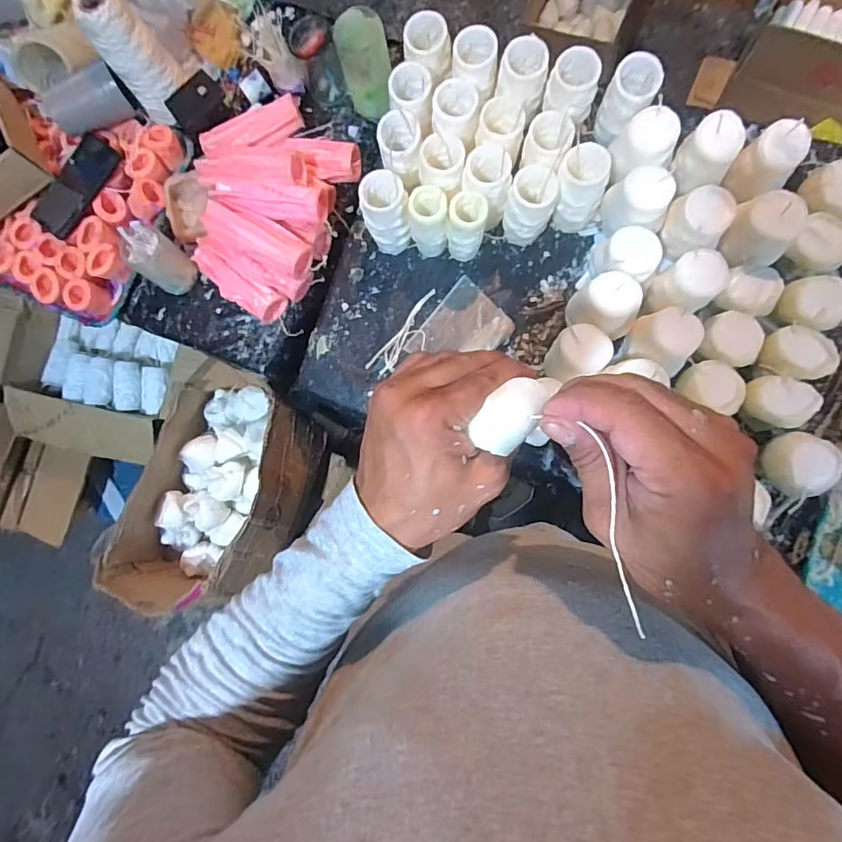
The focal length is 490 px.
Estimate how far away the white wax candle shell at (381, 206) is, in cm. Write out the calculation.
Edge pixels: (382, 168), (388, 254)
Actual span across the line of sight ≈ 12.1 cm
Span in the image = √((388 - 382)² + (254 - 168)²) = 86 px
Distance = focal length · actual span / span in the image = 490 · 12.1 / 86 = 68.9 cm
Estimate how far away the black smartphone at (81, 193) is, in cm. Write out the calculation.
Edge pixels: (109, 143), (44, 231)
Actual span across the line of sight ≈ 17.2 cm
Span in the image = √((109 - 44)² + (231 - 143)²) = 109 px
Distance = focal length · actual span / span in the image = 490 · 17.2 / 109 = 77.3 cm
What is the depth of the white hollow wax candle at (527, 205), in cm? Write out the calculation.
Edge pixels: (543, 164), (516, 245)
Actual span across the line of sight ≈ 11.8 cm
Span in the image = √((543 - 516)² + (245 - 164)²) = 85 px
Distance = focal length · actual span / span in the image = 490 · 11.8 / 85 = 68.0 cm
